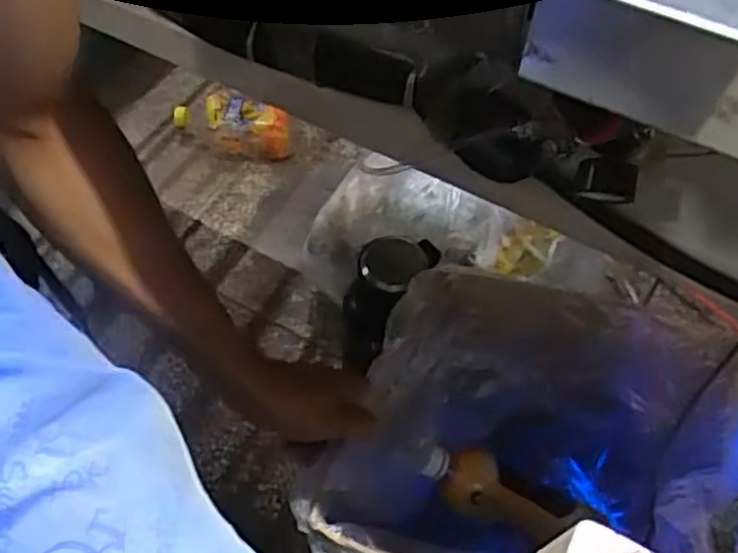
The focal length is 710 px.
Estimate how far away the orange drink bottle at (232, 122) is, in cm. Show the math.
Edges: (175, 106), (292, 154)
Actual size ≈ 20.8 cm
Size in pixels = √((292 − 175)² + (154 − 106)²) = 126 px
Distance from the camera = focal length × actual size ÷ size in pixels = 710 × 20.8 ÷ 126 = 117.2 cm
